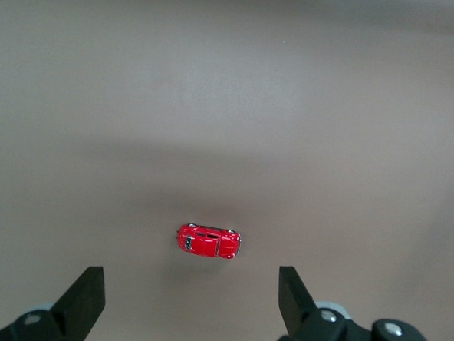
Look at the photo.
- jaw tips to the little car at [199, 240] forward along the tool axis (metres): 0.298
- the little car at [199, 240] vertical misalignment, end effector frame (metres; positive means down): 0.091
